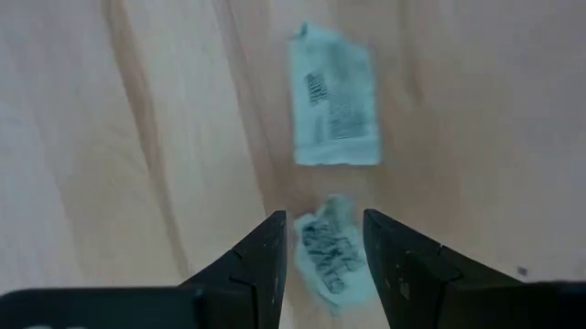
need to line up on the crumpled sachet, how much each way
Give it in mm. No need to be exact.

Right 5 mm; down 25 mm.

how far forward must the claw go to be level with the crumpled sachet
Give it in mm. No need to be exact.

Around 8 mm.

